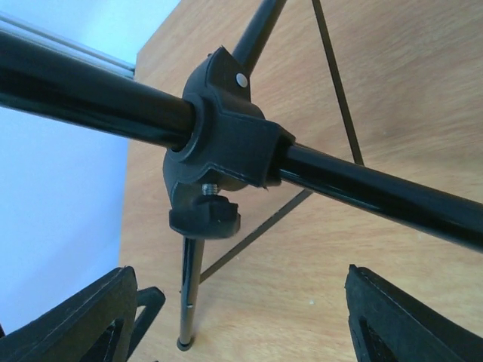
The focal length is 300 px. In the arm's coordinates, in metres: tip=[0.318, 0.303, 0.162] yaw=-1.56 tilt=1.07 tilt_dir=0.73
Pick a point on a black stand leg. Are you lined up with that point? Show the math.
Black stand leg: at (193, 246)
Going straight down, the gripper lands at: (422, 272)
Gap right in the image ~ -0.077 m
Gap up in the image ~ 0.015 m
Image right, in the arm's axes = (cos(yaw), sin(yaw)) = (cos(-1.56), sin(-1.56)) = (0.011, -1.000)
Image up, in the arm's axes = (-sin(yaw), cos(yaw)) = (1.000, 0.011)
Move = gap right * image right + gap up * image up = -0.077 * (0.011, -1.000) + 0.015 * (1.000, 0.011) = (0.014, 0.077) m
New position = tip + move = (0.318, 0.303) + (0.014, 0.077) = (0.332, 0.380) m
Length of the move = sqrt(0.014**2 + 0.077**2) = 0.078 m
Lined up (within 0.02 m)? 0.078 >= 0.02, so no
